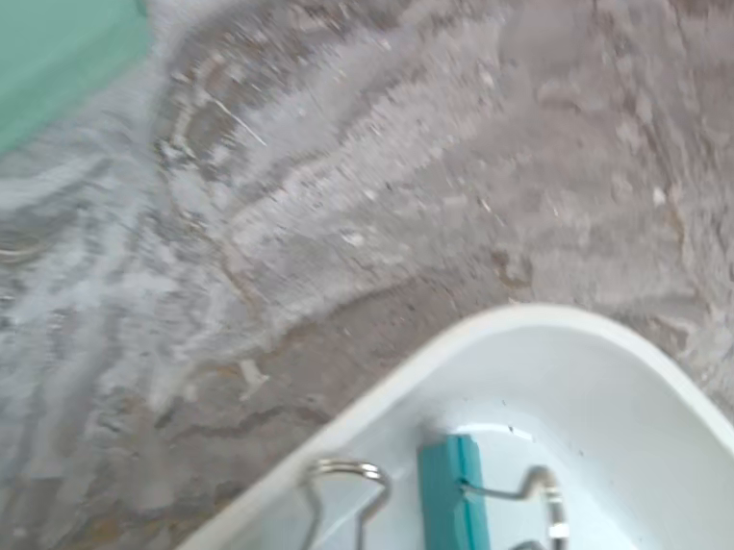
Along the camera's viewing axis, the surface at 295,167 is 25 cm out.
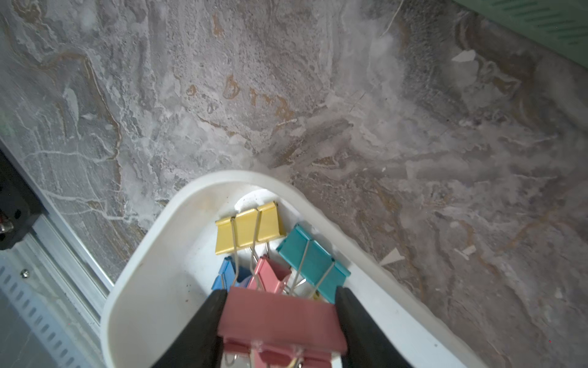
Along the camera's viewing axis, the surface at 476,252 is 14 cm out.
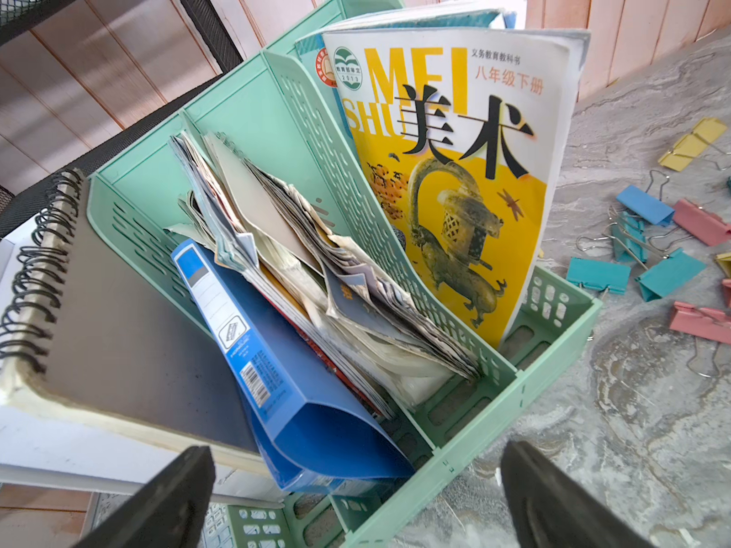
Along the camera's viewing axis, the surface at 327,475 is 16 cm out.
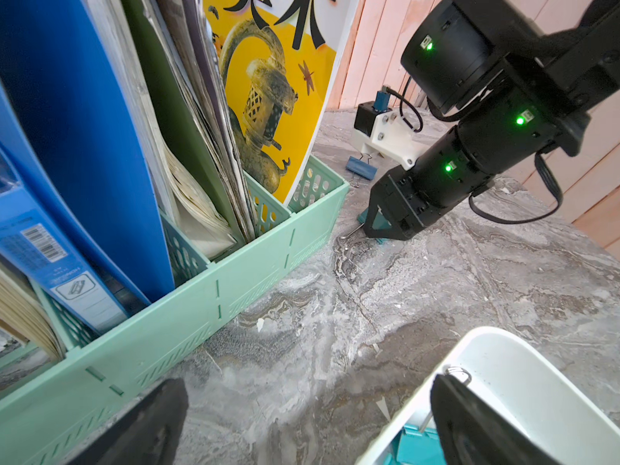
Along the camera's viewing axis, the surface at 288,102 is 25 cm out.
